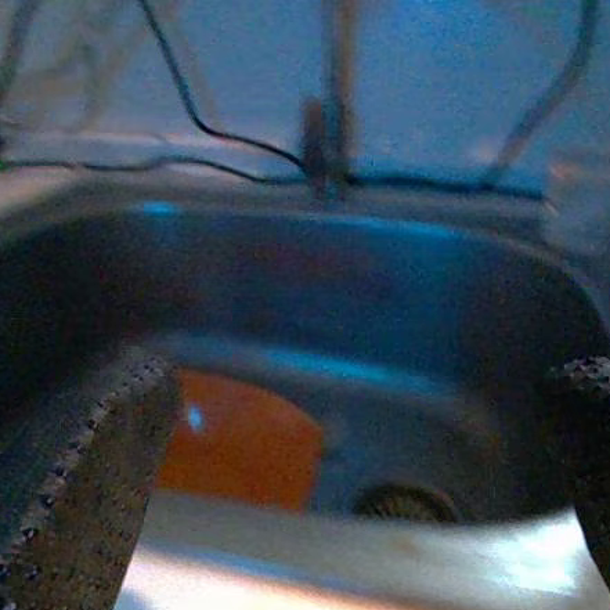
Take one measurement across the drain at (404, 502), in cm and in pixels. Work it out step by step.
Real span: about 7.8 cm
Edges: (358, 499), (453, 506)
Span in the image = sqrt((453 - 358)^2 + (506 - 499)^2) = 95 px
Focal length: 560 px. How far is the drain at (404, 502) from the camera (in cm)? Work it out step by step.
Distance from the camera = focal length * real span / span in the image = 560 * 7.8 / 95 = 46.0 cm
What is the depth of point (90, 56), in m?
0.585
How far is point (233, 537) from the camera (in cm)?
19.0
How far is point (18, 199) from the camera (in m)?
0.545
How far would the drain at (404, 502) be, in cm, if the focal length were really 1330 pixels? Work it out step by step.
Distance from the camera = focal length * real span / span in the image = 1330 * 7.8 / 95 = 109.2 cm
